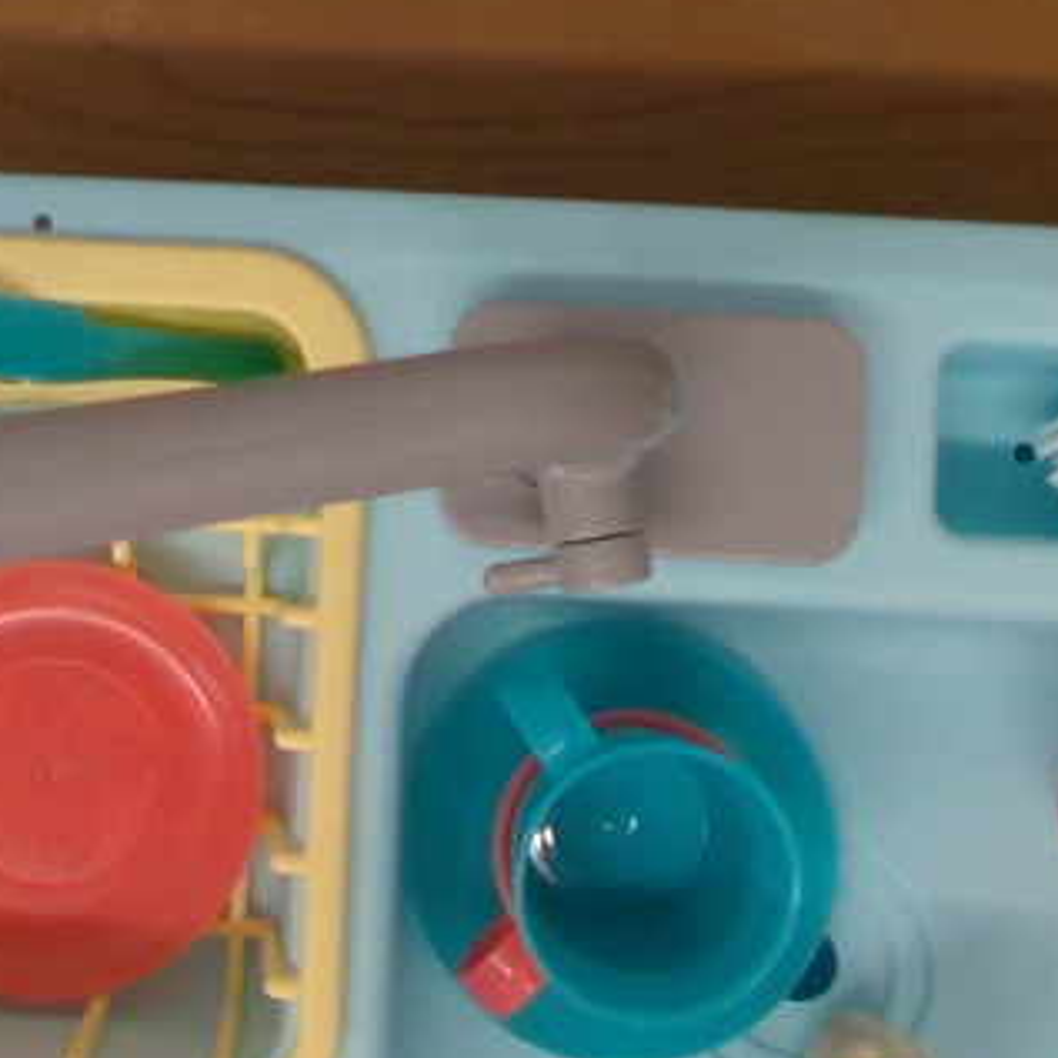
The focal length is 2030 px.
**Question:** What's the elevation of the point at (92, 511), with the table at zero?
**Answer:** 0.28 m

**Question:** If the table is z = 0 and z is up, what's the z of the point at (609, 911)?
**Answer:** 0.06 m

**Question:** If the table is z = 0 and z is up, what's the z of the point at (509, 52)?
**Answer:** 0.00 m

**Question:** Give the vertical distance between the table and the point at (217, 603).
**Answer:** 0.05 m

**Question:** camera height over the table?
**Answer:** 0.52 m

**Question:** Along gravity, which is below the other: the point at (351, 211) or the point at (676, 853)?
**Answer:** the point at (676, 853)

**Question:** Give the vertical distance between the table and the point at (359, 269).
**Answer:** 0.10 m

